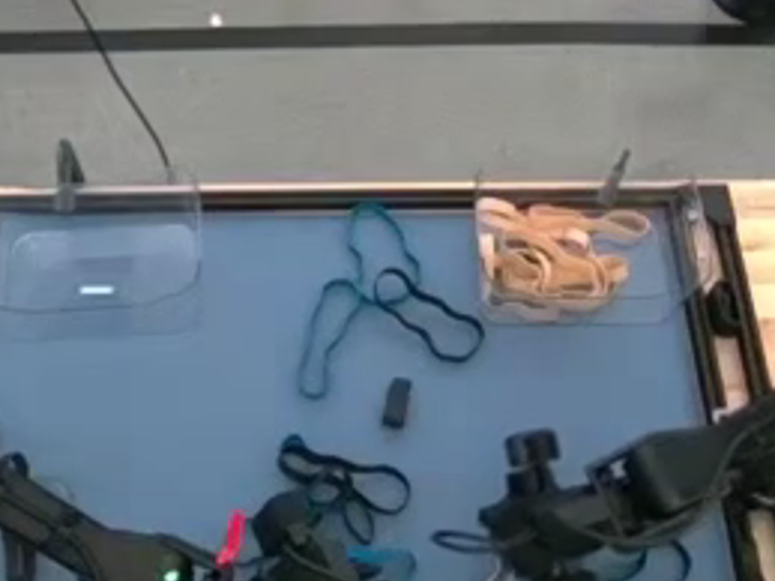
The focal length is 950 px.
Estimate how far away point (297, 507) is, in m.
0.861
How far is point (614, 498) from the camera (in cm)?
81.1
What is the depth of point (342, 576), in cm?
77.5
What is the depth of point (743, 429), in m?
0.745
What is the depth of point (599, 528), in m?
0.816
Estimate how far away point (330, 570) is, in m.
0.773
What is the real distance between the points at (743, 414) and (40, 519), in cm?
54.2
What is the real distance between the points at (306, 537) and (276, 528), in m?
0.071
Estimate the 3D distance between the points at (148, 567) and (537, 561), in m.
0.328
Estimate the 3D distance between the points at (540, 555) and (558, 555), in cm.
1.6
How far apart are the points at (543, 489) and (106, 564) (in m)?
0.445
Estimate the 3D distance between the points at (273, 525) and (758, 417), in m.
0.415
